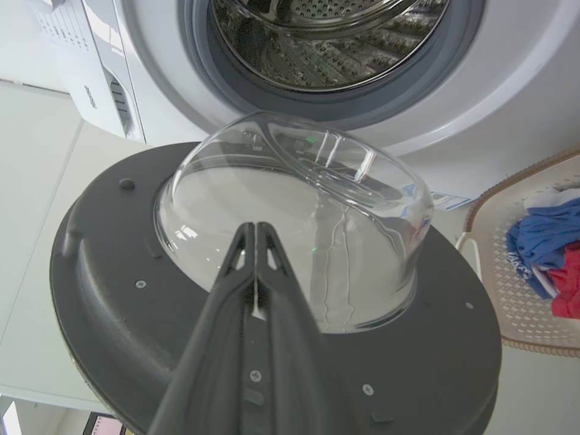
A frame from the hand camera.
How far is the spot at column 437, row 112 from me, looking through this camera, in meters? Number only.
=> 0.461
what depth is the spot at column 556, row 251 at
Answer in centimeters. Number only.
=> 46.8
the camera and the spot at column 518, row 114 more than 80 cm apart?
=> Nope.
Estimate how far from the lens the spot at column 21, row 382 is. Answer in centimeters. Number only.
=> 71.4
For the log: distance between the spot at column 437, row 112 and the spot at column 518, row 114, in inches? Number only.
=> 3.9
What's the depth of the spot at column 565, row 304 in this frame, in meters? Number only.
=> 0.406
